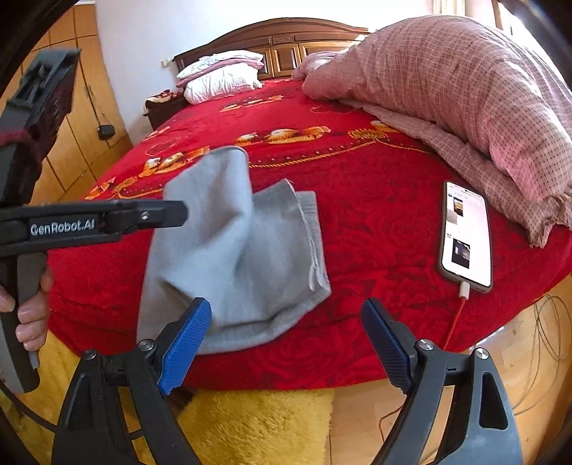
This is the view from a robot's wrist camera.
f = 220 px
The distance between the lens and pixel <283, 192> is 223 mm.
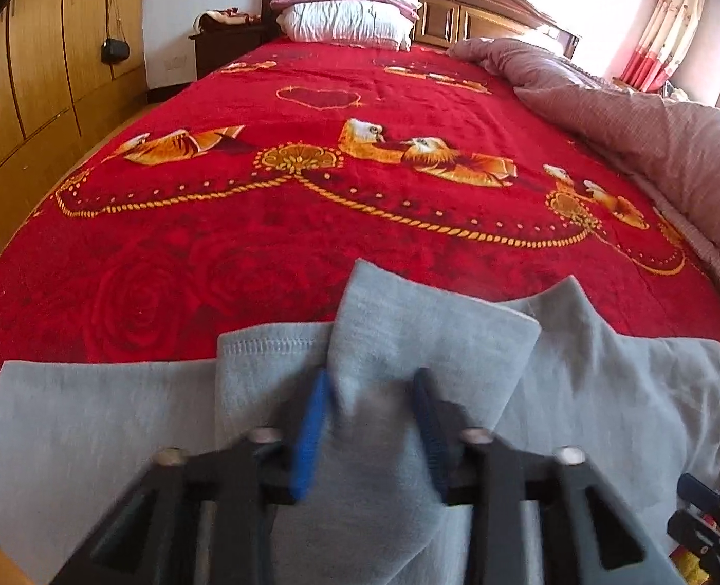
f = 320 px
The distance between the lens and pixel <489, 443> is 71 mm.
